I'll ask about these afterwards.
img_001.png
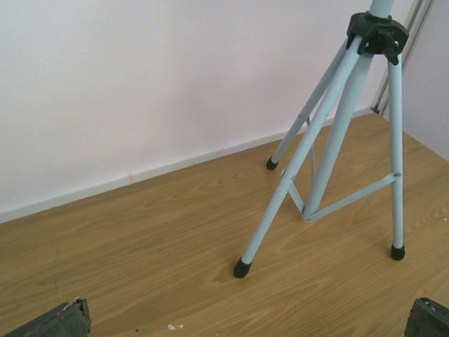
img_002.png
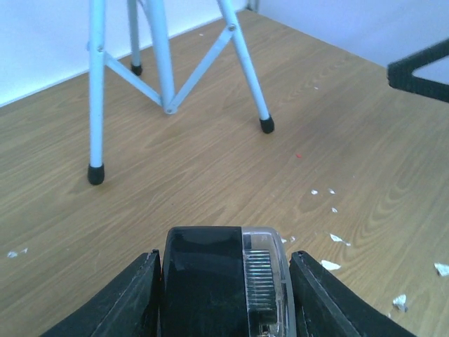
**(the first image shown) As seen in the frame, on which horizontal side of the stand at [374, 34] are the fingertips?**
left

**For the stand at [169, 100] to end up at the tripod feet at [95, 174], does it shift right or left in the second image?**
left

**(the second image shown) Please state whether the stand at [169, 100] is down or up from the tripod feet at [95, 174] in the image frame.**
up

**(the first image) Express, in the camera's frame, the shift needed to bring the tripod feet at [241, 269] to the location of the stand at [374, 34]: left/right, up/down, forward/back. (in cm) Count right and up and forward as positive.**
+12, +24, -14

